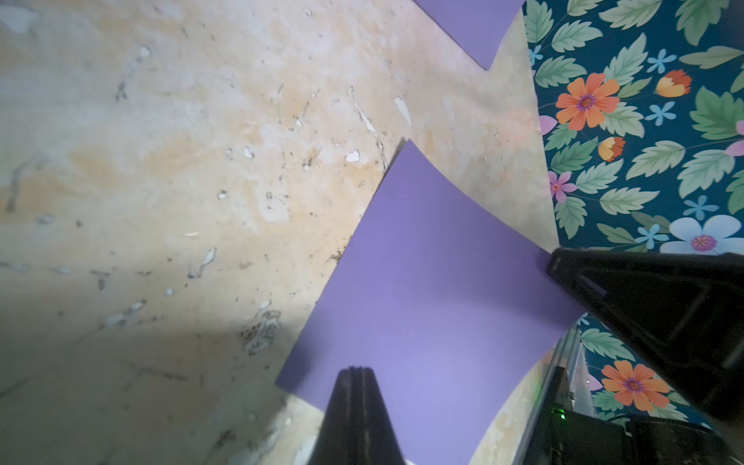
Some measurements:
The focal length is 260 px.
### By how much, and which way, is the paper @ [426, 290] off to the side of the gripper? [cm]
It's 3.8 centimetres right.

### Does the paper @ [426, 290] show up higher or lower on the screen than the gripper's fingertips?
The paper @ [426, 290] is higher in the frame.

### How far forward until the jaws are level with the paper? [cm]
5.8 centimetres in the pointing direction.

